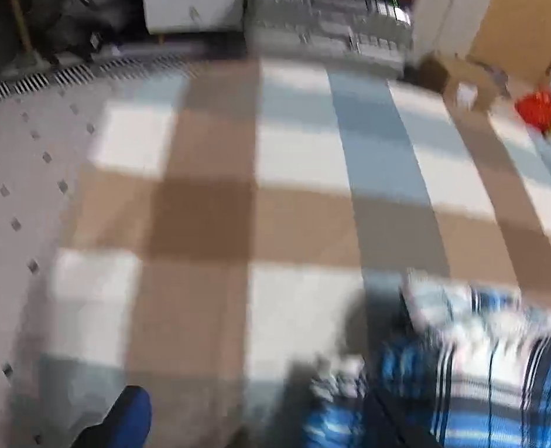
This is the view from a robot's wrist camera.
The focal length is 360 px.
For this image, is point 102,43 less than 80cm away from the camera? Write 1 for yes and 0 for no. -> 0
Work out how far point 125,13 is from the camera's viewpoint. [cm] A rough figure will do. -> 110cm
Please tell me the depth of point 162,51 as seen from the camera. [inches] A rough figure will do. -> 46in
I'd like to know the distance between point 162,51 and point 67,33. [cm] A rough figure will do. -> 42cm
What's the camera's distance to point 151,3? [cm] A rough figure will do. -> 104cm
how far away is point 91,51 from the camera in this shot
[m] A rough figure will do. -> 1.19m
